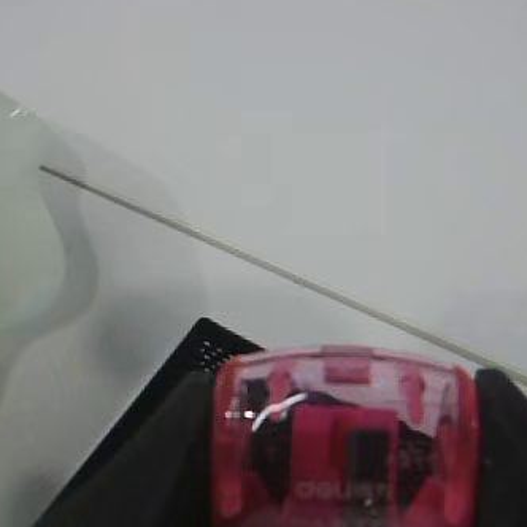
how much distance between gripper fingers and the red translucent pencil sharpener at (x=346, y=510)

21 mm

